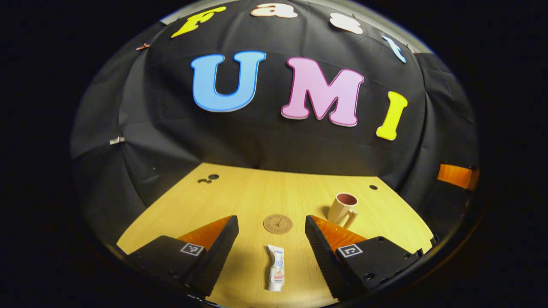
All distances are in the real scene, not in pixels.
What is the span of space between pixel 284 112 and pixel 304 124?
108 millimetres

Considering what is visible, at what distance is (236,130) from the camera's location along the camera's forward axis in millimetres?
593

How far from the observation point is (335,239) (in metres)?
0.09

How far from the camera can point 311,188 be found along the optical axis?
1.941 feet

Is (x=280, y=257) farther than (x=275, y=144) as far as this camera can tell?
No

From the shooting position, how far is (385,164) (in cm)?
62.2

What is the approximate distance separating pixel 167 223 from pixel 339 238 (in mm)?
458

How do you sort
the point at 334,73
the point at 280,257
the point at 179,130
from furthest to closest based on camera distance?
the point at 179,130 > the point at 334,73 > the point at 280,257

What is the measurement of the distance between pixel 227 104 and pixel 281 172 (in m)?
0.46

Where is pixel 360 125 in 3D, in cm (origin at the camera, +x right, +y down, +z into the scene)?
(40.7, -17.4, 53.7)

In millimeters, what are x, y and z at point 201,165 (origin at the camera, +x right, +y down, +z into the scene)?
(-400, 52, 689)

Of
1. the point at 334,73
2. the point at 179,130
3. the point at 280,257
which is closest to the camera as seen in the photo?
the point at 280,257

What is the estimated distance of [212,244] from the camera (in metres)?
0.08

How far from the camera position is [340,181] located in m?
0.66

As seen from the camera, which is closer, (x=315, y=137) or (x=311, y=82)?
(x=311, y=82)

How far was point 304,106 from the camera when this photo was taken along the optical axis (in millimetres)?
518

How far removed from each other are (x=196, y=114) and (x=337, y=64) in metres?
0.69

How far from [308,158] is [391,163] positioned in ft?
1.83

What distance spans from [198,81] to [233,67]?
0.17 meters

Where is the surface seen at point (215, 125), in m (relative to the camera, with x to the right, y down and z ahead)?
(-0.267, -0.169, 0.575)

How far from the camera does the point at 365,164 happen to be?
637 millimetres

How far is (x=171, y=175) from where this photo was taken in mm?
614

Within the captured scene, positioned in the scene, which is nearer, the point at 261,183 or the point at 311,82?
the point at 311,82
